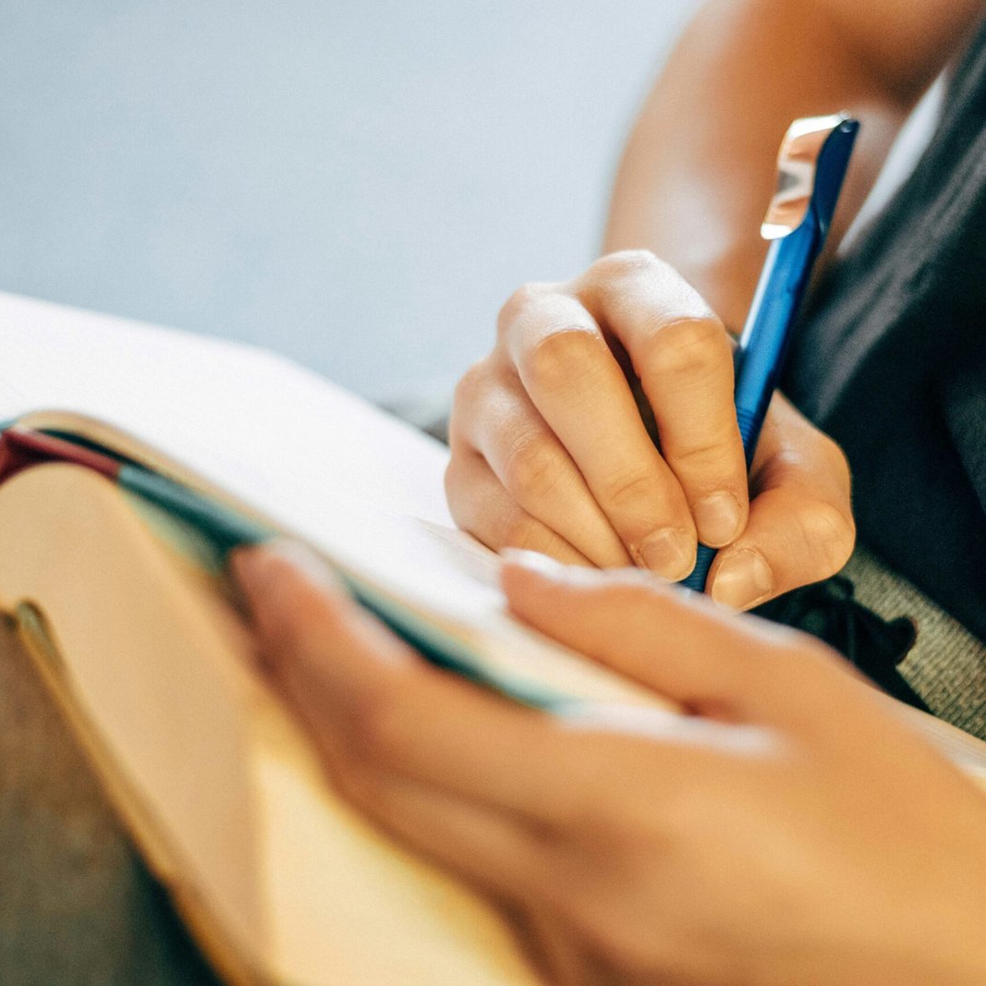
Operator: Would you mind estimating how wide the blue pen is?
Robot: 10 mm
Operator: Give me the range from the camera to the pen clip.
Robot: I'd say 234 mm.
